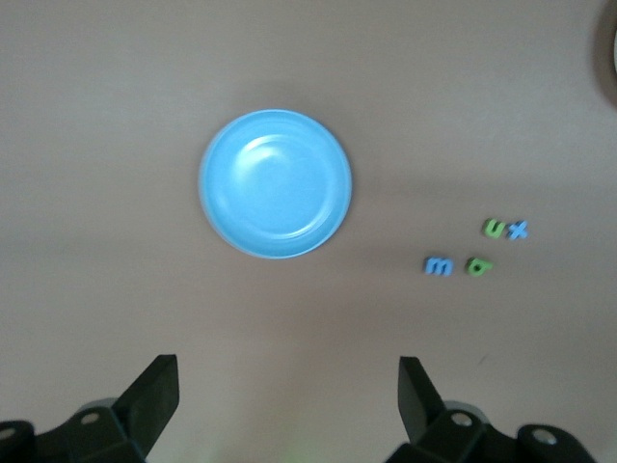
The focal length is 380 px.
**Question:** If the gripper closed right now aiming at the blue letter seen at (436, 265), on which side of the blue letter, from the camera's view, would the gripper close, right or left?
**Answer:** left

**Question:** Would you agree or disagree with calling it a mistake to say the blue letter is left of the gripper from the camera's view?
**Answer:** agree

